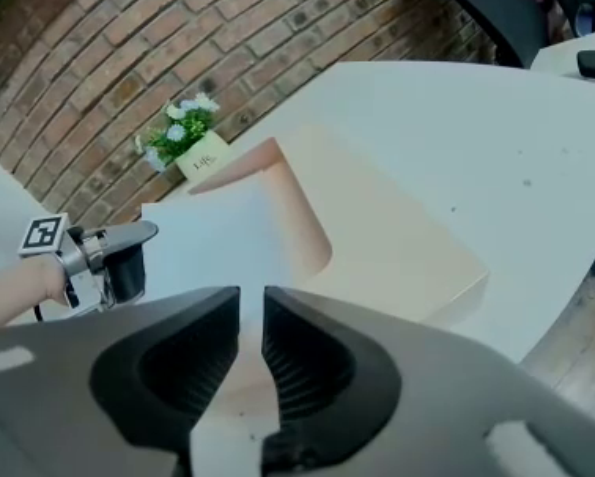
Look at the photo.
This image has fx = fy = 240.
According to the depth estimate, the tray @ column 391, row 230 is 0.13 m from the camera.
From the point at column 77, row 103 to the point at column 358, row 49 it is 0.74 m.
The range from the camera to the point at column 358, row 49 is 0.51 m.
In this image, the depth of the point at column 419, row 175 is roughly 0.21 m.
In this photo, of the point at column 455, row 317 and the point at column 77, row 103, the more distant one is the point at column 77, row 103.
